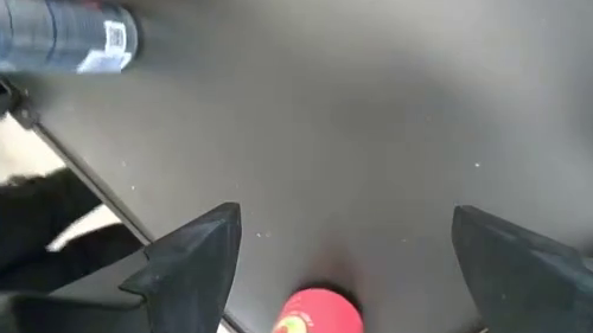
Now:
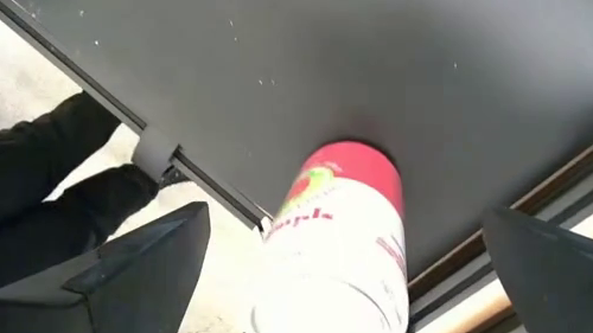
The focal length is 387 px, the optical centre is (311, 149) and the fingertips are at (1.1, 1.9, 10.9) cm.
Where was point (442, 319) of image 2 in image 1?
out of view
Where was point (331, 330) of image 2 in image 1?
out of view
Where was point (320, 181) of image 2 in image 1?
out of view
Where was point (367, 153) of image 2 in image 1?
[336, 305]
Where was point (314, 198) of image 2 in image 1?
out of view
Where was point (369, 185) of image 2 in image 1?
out of view
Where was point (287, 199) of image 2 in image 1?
out of view
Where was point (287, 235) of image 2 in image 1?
out of view
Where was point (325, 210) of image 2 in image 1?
out of view
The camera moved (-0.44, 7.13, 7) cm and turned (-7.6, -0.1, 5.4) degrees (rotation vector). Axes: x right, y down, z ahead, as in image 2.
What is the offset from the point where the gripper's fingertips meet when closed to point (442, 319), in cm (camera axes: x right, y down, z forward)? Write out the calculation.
Match in image 1: out of view, so can't triangulate
Depth by eye ≈ 27.5 cm
Right of the camera ≈ 9.4 cm
Down from the camera ≈ 12.2 cm
From the fingertips = (right, down, depth) - fingertips = (9.4, 12.2, 27.5) - (1.1, 1.9, 10.9) = (8.3, 10.3, 16.6) cm
Between the fingers? no
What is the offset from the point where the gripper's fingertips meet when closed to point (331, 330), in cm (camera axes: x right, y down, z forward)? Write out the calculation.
Match in image 1: out of view, so can't triangulate
Depth by eye ≈ 13.8 cm
Right of the camera = (x - centre x) * depth / focal length = (331 - 311) * 13.8 / 387 = 0.7 cm
Down from the camera = (y - centre y) * depth / focal length = (330 - 149) * 13.8 / 387 = 6.5 cm
From the fingertips = (right, down, depth) - fingertips = (0.7, 6.5, 13.8) - (1.1, 1.9, 10.9) = (-0.4, 4.6, 2.9) cm
Between the fingers? no
